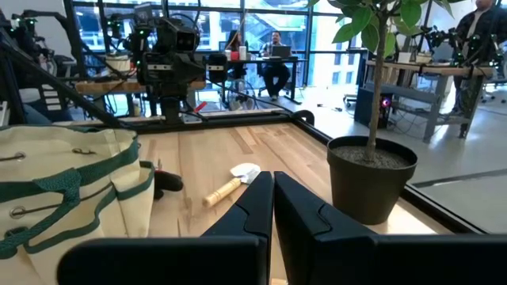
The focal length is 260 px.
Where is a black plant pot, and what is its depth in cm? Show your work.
Pixel: (367, 187)
Edge pixels: (327, 157), (400, 193)
Size in the image = sqrt((400 - 327)^2 + (193 - 157)^2) = 81 px
Real size ≈ 10.6 cm
Distance = focal length * real size / size in the image = 260 * 10.6 / 81 = 34.0 cm
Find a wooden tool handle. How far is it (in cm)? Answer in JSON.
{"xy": [233, 184], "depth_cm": 43.5}
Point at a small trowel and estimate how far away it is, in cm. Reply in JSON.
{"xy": [245, 171], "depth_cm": 47.6}
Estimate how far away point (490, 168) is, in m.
2.384
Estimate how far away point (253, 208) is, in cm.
7.2
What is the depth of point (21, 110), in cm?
61.3
